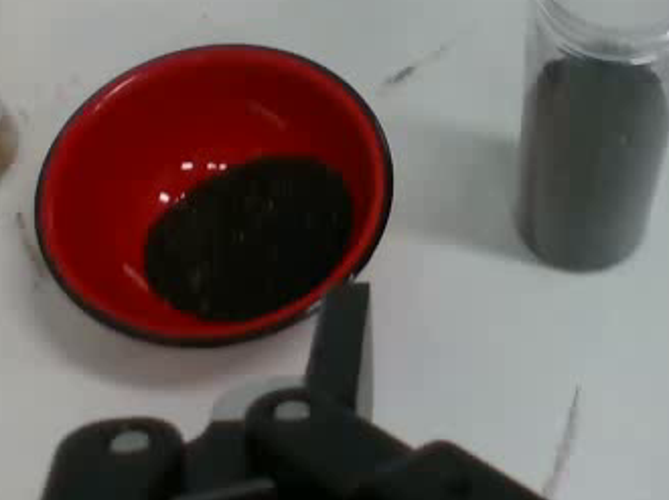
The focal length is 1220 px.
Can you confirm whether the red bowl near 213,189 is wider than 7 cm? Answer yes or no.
Yes.
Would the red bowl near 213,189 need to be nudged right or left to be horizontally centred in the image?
Right.
